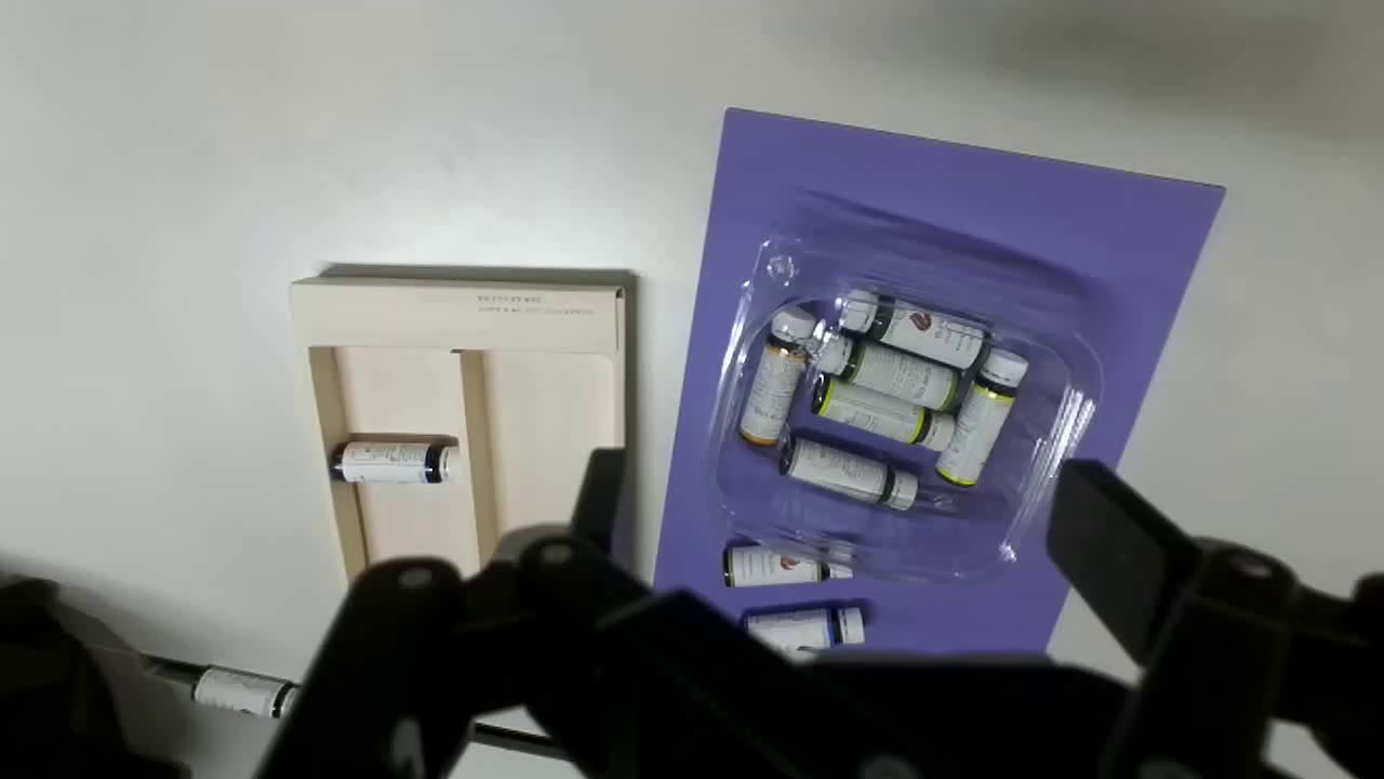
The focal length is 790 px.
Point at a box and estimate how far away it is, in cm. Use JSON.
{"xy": [478, 360], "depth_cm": 46.4}
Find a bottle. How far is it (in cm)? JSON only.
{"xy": [987, 404], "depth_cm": 42.8}
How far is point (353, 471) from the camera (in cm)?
47.4
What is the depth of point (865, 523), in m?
0.488
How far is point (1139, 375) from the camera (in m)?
0.444
